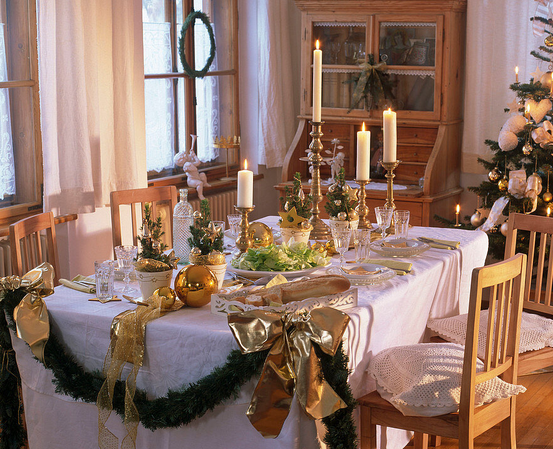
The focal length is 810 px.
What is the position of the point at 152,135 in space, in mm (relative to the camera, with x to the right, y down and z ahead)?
(-681, -490, 4460)

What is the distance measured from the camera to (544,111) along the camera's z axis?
12.6 feet

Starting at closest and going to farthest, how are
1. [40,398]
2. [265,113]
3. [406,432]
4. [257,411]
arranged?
[257,411]
[40,398]
[406,432]
[265,113]

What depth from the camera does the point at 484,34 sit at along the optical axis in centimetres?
440

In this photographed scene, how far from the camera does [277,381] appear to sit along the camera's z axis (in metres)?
1.92

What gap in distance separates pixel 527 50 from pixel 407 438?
8.12ft

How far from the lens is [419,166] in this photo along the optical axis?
465 cm

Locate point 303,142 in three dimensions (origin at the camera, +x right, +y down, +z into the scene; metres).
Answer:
(0.16, -0.50, 4.91)

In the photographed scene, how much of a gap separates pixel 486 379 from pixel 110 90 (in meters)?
2.27

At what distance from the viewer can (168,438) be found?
2.11 meters

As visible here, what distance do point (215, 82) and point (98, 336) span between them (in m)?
3.02

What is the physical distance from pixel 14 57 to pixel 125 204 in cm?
93

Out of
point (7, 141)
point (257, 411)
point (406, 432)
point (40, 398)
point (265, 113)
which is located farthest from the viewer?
point (265, 113)

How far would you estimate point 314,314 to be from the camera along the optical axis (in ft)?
6.42

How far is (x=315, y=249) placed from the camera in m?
2.54

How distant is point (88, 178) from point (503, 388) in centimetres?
209

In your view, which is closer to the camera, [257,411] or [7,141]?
[257,411]

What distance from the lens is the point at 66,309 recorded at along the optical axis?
2189 millimetres

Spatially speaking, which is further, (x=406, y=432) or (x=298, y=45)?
(x=298, y=45)

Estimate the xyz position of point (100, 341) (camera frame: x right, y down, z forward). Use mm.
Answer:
(-469, 312, 2145)

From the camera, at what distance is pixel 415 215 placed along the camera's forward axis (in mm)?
4400

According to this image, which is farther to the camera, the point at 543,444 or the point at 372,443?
the point at 543,444

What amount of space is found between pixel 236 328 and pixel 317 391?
9.9 inches
